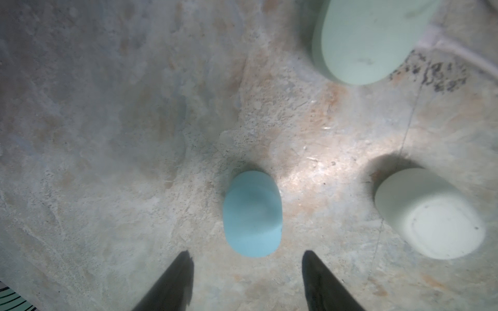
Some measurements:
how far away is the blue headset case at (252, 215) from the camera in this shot Close to 4.6 inches.
